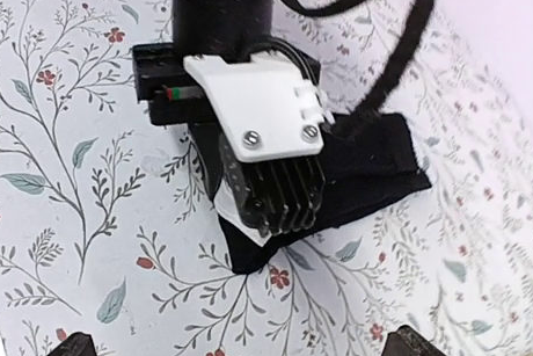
Q1. If the robot turns its camera a little to the right, does the black cloth located at (371,171) move toward the middle of the view?
[A] no
[B] yes
A1. [B] yes

Q2. Swinging the camera to the right, is the black cloth located at (371,171) lost from view earlier or later than the middle of the current shot?
[A] earlier
[B] later
A2. [B] later

